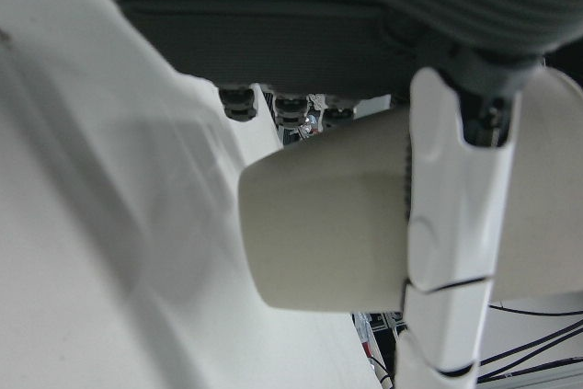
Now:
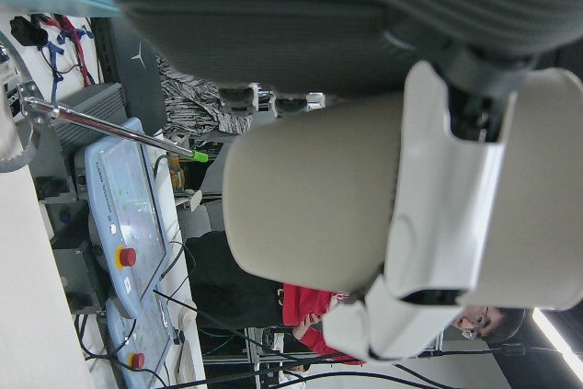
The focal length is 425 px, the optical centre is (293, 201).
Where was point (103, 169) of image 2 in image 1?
hidden
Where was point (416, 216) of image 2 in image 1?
moved
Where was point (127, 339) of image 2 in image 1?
hidden
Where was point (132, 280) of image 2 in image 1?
hidden
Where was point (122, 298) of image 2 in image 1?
hidden
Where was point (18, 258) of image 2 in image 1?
hidden
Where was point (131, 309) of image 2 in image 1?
hidden
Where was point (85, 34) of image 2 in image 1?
hidden
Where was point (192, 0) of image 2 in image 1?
on the gripper
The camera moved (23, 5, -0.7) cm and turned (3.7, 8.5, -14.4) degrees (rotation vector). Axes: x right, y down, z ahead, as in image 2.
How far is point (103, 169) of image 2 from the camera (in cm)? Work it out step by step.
In image 1: hidden, so can't triangulate
Estimated depth ≈ 61.7 cm
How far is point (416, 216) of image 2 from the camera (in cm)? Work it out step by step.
In image 1: it moved, so can't triangulate
Estimated depth ≈ 8.5 cm
